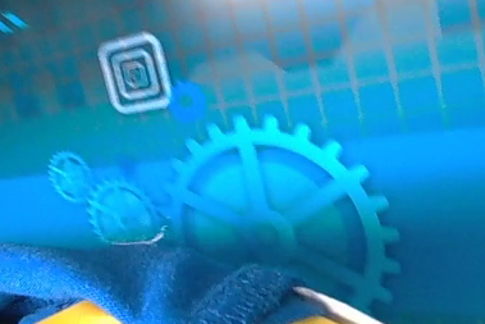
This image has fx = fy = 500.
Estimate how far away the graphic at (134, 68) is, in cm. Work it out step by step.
True size ≈ 9.4 cm
Endpoints: (126, 37), (145, 111)
Size in the image = √((145 - 126)² + (111 - 37)²) = 76 px
Distance from the camera = focal length × true size / size in the image = 500 × 9.4 / 76 = 61.8 cm
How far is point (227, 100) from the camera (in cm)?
57.5
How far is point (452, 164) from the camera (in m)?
0.473
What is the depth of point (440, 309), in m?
0.507
